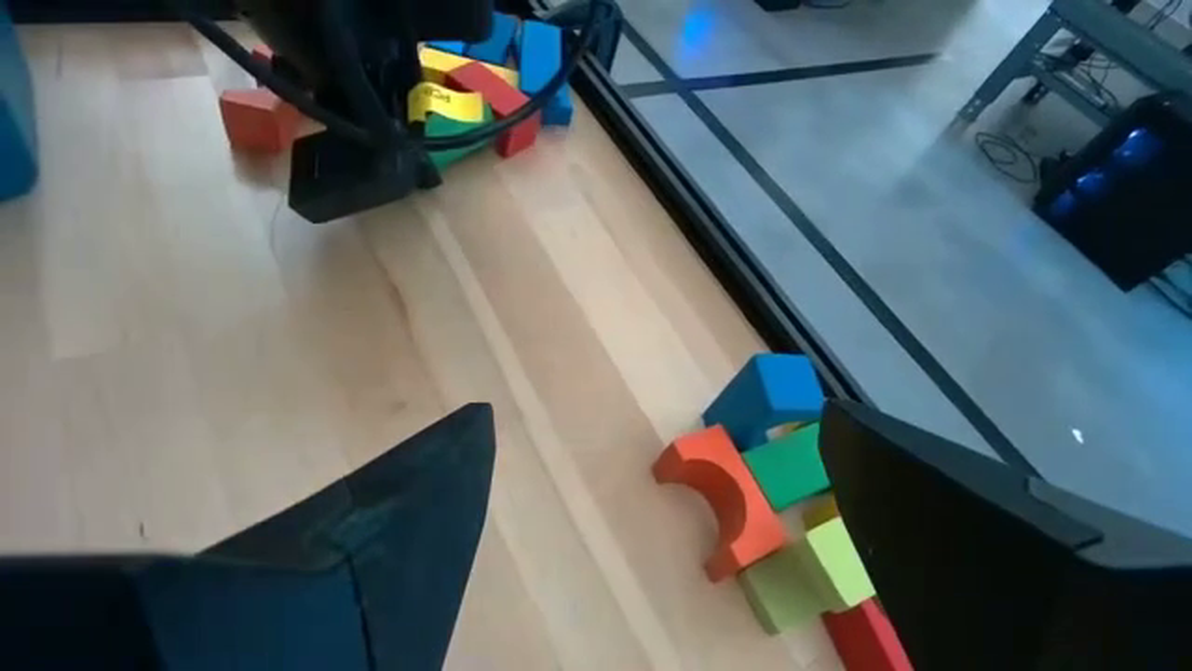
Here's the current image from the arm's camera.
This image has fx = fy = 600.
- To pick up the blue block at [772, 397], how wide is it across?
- 3.0 cm
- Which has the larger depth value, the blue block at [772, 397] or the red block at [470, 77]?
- The red block
